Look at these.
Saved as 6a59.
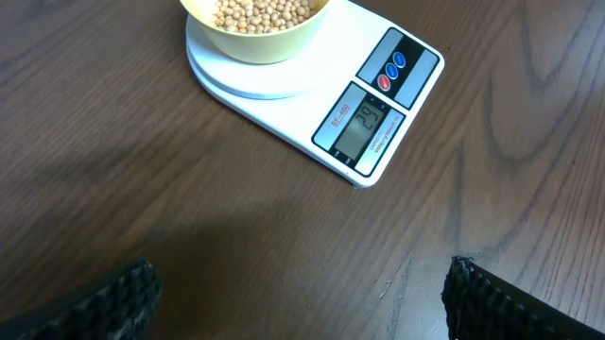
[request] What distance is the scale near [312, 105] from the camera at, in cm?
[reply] 25.1 cm
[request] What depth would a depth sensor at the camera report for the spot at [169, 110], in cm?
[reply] 27.3 cm
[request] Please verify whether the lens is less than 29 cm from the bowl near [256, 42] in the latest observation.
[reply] yes
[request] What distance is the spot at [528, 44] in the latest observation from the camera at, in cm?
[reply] 30.7 cm
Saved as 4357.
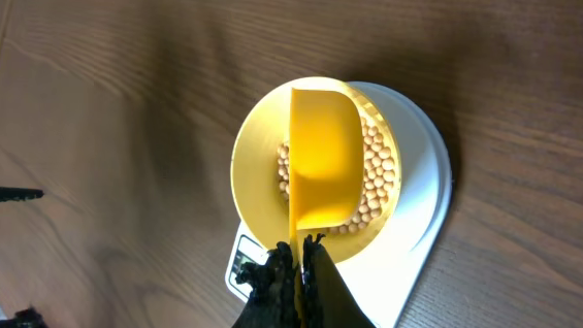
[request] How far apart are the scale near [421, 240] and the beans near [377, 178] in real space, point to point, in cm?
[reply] 5.4 cm
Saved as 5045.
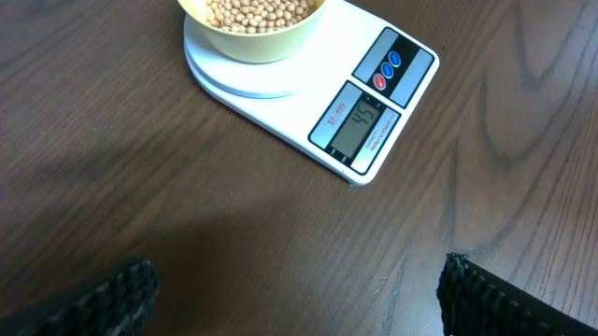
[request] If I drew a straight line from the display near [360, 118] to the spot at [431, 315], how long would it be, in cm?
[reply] 15.9 cm
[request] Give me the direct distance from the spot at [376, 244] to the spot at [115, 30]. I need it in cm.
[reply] 32.3 cm
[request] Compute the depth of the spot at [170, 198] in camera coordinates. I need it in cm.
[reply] 24.4 cm
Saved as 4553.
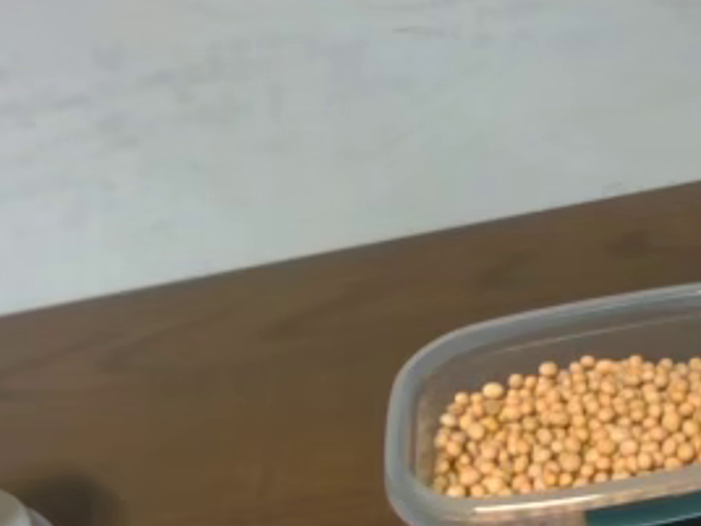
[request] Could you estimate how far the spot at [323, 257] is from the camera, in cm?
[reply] 63.6 cm
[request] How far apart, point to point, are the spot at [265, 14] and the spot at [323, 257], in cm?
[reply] 16.8 cm
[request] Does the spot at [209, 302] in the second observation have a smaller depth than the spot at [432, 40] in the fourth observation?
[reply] yes
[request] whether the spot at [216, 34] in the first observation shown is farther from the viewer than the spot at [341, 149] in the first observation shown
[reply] no
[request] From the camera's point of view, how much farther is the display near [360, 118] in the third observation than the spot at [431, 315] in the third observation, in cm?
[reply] 3.5 cm
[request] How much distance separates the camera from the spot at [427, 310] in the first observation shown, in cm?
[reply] 21.9 cm
